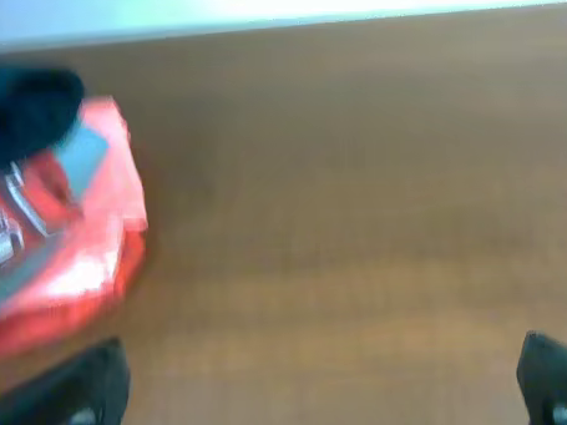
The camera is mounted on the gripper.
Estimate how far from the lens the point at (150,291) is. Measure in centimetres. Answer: Around 36 cm
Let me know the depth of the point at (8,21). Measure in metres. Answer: Around 0.63 m
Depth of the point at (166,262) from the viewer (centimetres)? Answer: Around 37 cm
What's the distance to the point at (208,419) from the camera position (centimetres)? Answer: Around 29 cm
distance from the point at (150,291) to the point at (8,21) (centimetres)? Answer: Around 52 cm
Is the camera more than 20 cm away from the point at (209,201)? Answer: Yes
